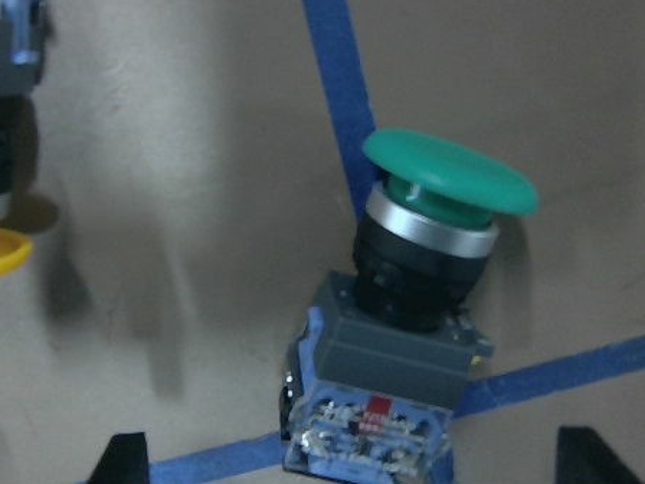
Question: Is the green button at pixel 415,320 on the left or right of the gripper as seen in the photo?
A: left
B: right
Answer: B

